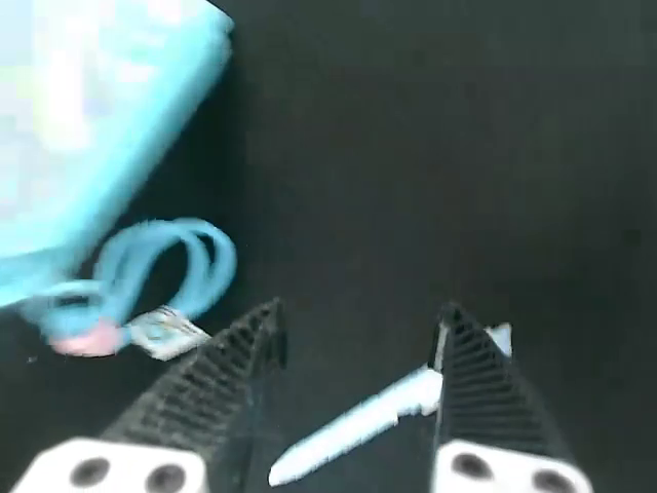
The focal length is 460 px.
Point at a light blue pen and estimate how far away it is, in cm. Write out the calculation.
Location: (370, 421)
Edge pixels: (345, 411), (364, 443)
Span in the image = sqrt((364 - 345)**2 + (443 - 411)**2) = 37 px
True span ~ 1.9 cm
Depth = focal length * true span / span in the image = 460 * 1.9 / 37 = 23.6 cm
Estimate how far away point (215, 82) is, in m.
0.255
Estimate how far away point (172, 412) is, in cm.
8.8
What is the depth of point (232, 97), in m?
0.254
